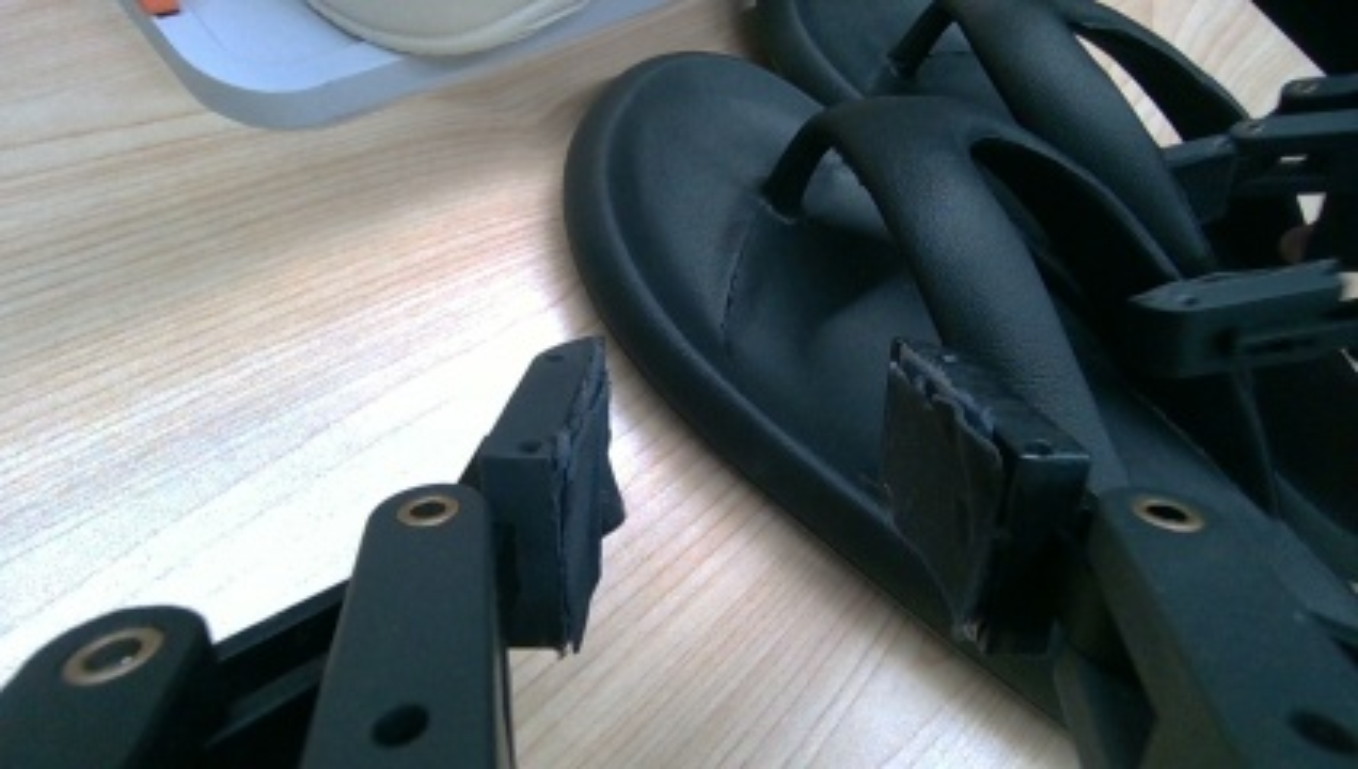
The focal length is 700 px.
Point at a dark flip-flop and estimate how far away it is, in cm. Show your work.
Position in the image: (786, 245)
Endpoints: (773, 494), (1056, 154)
Size in pixels = √((1056 - 773)² + (494 - 154)²) = 442 px
Real size ≈ 11.6 cm
Depth = focal length × real size / size in pixels = 700 × 11.6 / 442 = 18.4 cm
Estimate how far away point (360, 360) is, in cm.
15.5
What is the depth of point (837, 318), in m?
0.191
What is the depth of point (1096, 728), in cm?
6.6
